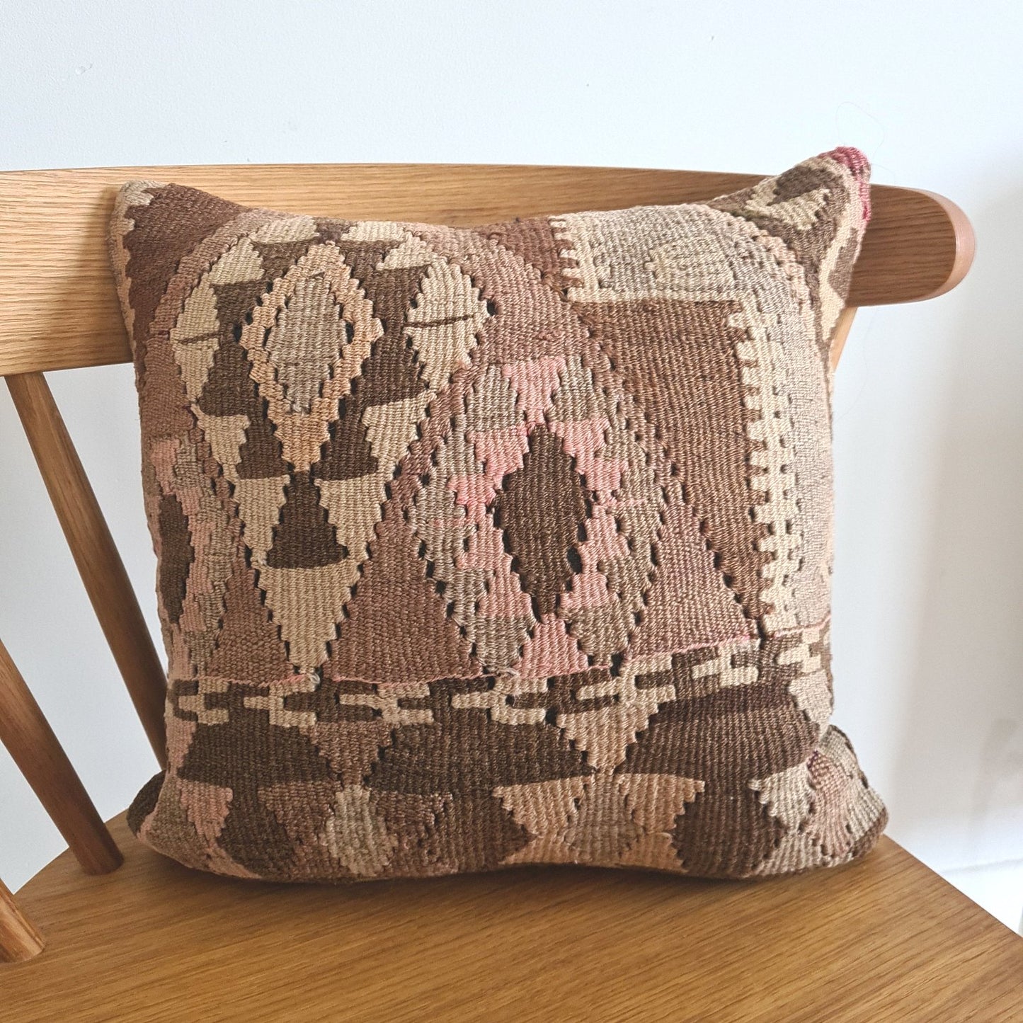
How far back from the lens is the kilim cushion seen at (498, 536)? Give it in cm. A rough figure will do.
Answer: 71 centimetres.
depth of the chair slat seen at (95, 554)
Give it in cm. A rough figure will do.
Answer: 86 centimetres.
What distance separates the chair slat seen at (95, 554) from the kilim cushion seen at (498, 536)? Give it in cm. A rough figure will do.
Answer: 29 centimetres.
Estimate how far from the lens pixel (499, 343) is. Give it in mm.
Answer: 728 millimetres.
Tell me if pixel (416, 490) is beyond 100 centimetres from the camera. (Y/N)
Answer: N.
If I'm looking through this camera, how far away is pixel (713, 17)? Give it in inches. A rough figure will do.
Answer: 40 inches.
